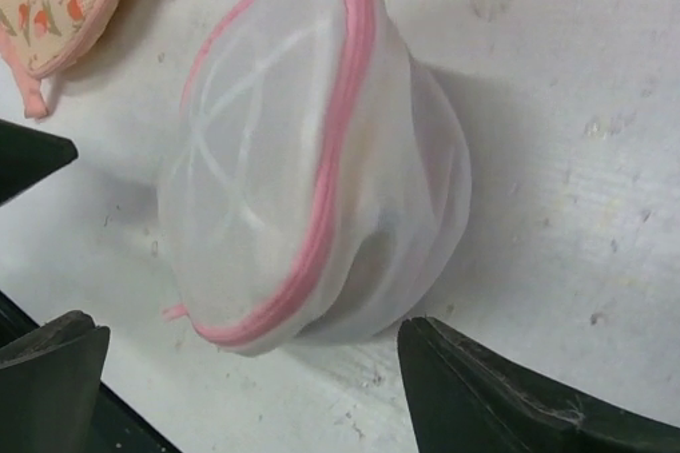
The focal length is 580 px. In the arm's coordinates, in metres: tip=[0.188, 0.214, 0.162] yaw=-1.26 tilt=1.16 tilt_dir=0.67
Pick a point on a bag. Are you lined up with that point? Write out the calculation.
Bag: pixel (313, 183)
Where the gripper would land, going straight down: (461, 332)
Error right in the picture ≈ -0.001 m
Error up in the picture ≈ 0.045 m
Picture right, in the arm's axes = (cos(yaw), sin(yaw)) = (cos(-1.26), sin(-1.26)) = (0.306, -0.952)
Picture up, in the arm's axes = (-sin(yaw), cos(yaw)) = (0.952, 0.306)
Move = error right * picture right + error up * picture up = -0.001 * (0.306, -0.952) + 0.045 * (0.952, 0.306) = (0.043, 0.015) m
Target = tip + move = (0.188, 0.214) + (0.043, 0.015) = (0.231, 0.229) m
Distance to move = sqrt(0.043^2 + 0.015^2) = 0.046 m
Lined up (within 0.02 m)? 0.046 >= 0.02, so no
